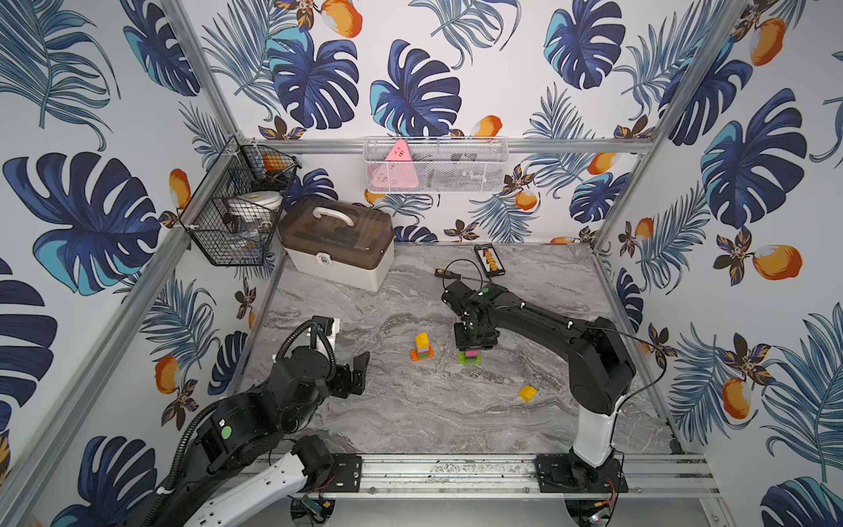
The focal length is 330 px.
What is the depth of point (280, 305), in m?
1.069
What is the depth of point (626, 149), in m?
0.972
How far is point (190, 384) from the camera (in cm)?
77.4
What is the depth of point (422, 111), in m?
0.891
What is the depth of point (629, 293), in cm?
108.4
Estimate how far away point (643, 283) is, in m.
1.011
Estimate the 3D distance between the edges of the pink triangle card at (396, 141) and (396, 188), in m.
0.126
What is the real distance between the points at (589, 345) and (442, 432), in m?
0.483
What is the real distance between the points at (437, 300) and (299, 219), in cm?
51.1
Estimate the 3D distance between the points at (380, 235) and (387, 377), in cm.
40.9
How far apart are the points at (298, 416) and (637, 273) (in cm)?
105.7
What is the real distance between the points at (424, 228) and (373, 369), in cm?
55.3
